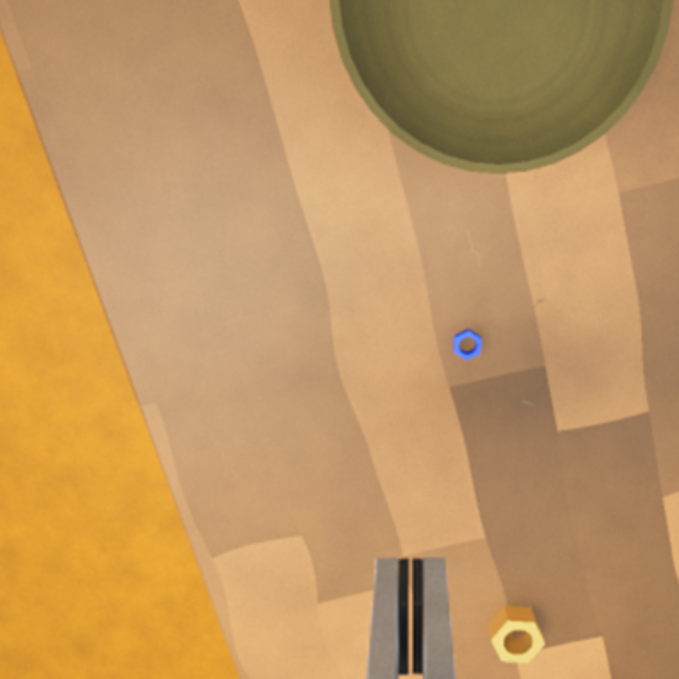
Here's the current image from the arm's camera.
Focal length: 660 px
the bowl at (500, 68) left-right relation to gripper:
right
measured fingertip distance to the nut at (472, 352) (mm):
114
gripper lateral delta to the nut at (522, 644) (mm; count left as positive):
-46
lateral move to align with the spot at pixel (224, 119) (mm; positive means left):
63
